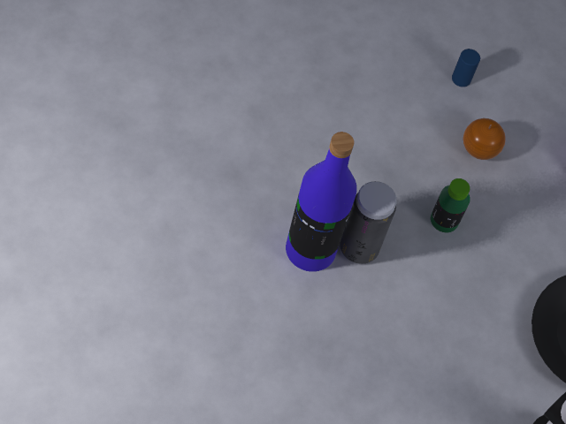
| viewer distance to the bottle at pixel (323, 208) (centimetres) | 178 |
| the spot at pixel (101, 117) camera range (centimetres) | 203 |
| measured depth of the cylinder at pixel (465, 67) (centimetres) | 209 |
